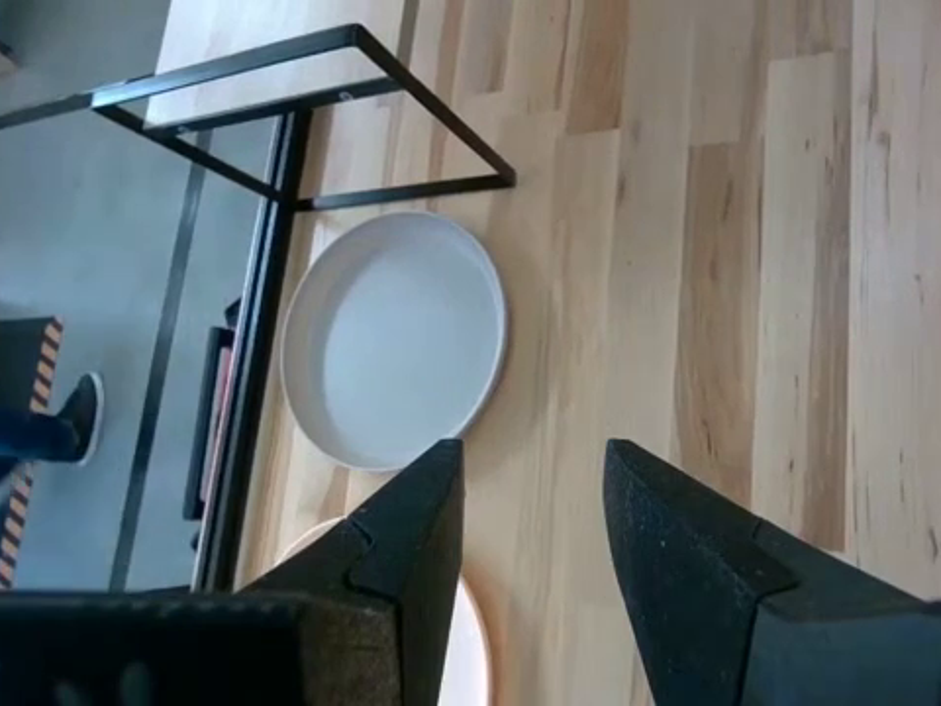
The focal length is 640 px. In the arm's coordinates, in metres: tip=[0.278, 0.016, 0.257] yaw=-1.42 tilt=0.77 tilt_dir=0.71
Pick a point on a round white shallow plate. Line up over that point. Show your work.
Round white shallow plate: pixel (395, 326)
Spot straight below the gripper: (737, 518)
Gap right in the picture ≈ -0.220 m
Gap up in the picture ≈ 0.140 m
Picture right, in the arm's axes = (cos(yaw), sin(yaw)) = (cos(-1.42), sin(-1.42)) = (0.150, -0.989)
Picture up, in the arm's axes = (-sin(yaw), cos(yaw)) = (0.989, 0.150)
Move = gap right × picture right + gap up × picture up = -0.220 × (0.150, -0.989) + 0.140 × (0.989, 0.150) = (0.105, 0.239) m
New position = tip + move = (0.278, 0.016) + (0.105, 0.239) = (0.383, 0.255) m
Distance to move = √(0.105² + 0.239²) = 0.261 m
Lined up already (within 0.02 m)? 0.261 ≥ 0.02, so no
